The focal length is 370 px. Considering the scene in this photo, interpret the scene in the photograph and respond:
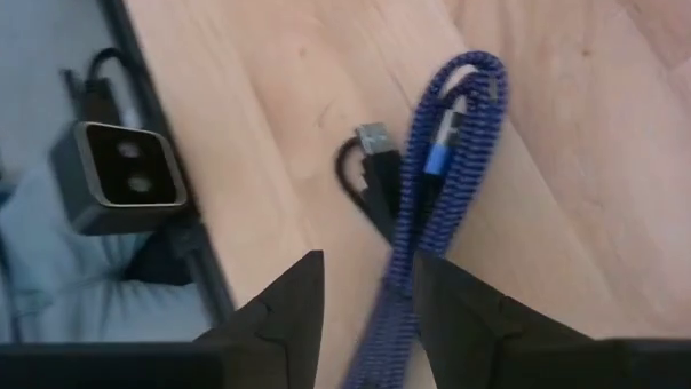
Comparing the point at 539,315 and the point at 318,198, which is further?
the point at 318,198

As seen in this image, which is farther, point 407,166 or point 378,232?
point 378,232

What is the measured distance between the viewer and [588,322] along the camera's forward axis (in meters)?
0.123

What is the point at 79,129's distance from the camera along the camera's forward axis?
0.151 metres

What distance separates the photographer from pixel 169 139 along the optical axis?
0.196m

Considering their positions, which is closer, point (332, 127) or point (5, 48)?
point (332, 127)

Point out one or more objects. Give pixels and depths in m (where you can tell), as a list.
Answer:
- USB cable [437, 175]
- silver plug [371, 139]: 0.146 m

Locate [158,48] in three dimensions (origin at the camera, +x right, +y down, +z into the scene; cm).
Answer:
(-10.4, -8.1, 20.5)

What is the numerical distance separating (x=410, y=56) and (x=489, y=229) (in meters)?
0.073

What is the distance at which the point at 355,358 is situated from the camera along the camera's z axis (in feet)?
0.458

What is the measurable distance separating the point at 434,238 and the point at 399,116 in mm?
55

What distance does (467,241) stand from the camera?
139mm

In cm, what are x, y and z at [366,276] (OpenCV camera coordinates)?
(0.9, 3.4, 15.3)

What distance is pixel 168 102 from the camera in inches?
7.87

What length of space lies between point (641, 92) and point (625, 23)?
0.075ft

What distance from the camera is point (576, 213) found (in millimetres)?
126

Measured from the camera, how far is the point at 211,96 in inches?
7.43

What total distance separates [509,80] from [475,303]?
93 mm
